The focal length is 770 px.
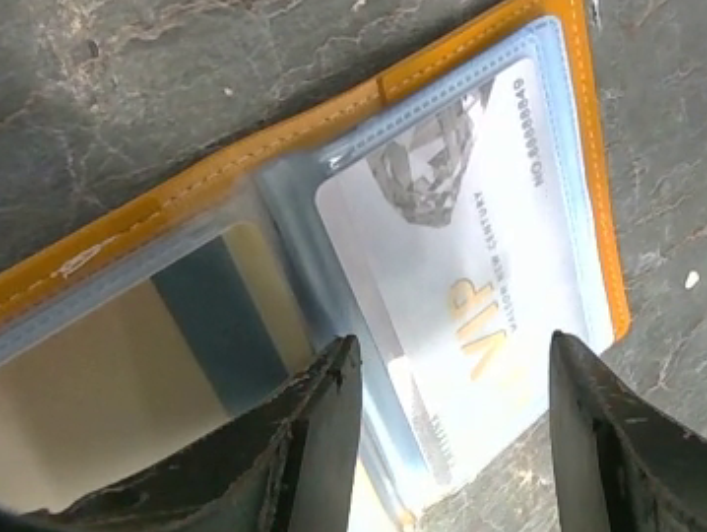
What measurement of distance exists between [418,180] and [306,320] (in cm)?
3.5

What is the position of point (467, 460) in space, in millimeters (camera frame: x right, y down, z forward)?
(28, 47, 185)

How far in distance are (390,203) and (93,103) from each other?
57 mm

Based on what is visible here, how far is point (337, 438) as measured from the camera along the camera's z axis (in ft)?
0.39

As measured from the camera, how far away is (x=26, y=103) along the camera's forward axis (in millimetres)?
115

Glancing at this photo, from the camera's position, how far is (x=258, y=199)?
139mm

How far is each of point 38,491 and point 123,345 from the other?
0.03 meters

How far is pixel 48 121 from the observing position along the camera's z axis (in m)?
0.12

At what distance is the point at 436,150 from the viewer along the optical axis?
154 mm

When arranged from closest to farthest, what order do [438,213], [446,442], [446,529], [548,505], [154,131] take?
[154,131] → [438,213] → [446,442] → [446,529] → [548,505]

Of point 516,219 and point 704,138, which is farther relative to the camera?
point 704,138

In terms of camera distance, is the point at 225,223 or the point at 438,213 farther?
the point at 438,213

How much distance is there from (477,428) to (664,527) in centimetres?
12.1

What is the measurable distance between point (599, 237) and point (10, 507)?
143 mm

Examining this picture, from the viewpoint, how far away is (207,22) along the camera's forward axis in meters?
0.12

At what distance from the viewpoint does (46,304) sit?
4.92 inches

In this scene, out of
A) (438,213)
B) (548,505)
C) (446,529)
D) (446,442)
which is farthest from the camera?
(548,505)

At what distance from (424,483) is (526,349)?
0.04 m

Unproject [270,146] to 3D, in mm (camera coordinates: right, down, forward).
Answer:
(-14, -21, 137)

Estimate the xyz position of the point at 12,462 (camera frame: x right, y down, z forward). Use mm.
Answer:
(-53, 31, 130)

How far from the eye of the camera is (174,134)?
12.8cm

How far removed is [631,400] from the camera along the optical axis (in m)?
0.11

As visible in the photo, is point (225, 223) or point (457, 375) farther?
point (457, 375)
